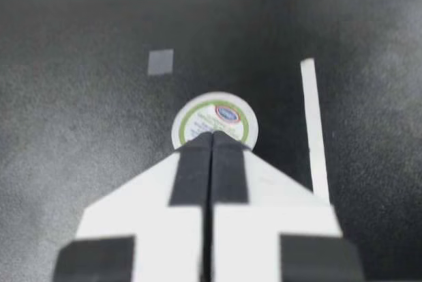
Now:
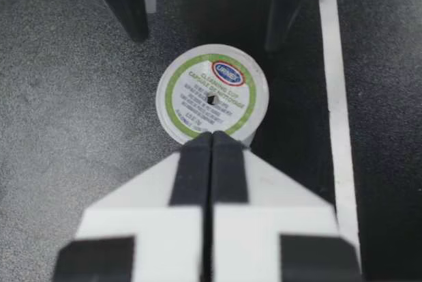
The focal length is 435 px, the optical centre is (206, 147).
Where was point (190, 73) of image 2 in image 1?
[198, 114]
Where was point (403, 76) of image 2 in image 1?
[367, 120]
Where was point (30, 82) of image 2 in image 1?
[69, 126]
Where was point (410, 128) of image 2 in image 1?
[374, 159]
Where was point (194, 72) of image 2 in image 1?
[201, 113]
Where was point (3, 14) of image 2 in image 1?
[49, 74]
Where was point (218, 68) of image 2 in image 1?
[220, 110]
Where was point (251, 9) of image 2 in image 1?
[247, 70]
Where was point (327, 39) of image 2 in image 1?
[307, 92]
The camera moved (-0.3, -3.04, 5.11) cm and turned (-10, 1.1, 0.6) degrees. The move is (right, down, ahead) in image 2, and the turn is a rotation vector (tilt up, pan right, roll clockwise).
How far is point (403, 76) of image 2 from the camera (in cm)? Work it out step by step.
Same point in image 1: (367, 120)
Lens distortion: small
With the camera's turn undone = (367, 120) rotated by (10, -1.1, -0.6) degrees = (361, 41)
Disparity in x = 361 - 403 = -42 px
Pixels from centre = 361 - 206 = 155 px
Depth = (focal length * move right - pixels from centre * move ahead) / disparity = (435 * (-0.3) - 155 * 5.11) / (-42) = (-130.5 - 792.05) / (-42) = -922.55 / (-42) = 22.0 cm
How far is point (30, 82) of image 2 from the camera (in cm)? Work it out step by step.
Same point in image 1: (69, 126)
Lens distortion: small
With the camera's turn undone = (69, 126) rotated by (10, -1.1, -0.6) degrees = (56, 50)
Disparity in y = 50 - 82 = -32 px
Pixels from centre = 50 - 147 = -97 px
Depth = (focal length * move down - pixels from centre * move ahead) / disparity = (435 * (-3.04) - (-97) * 5.11) / (-32) = (-1322.4 - (-495.67)) / (-32) = -826.73 / (-32) = 25.8 cm
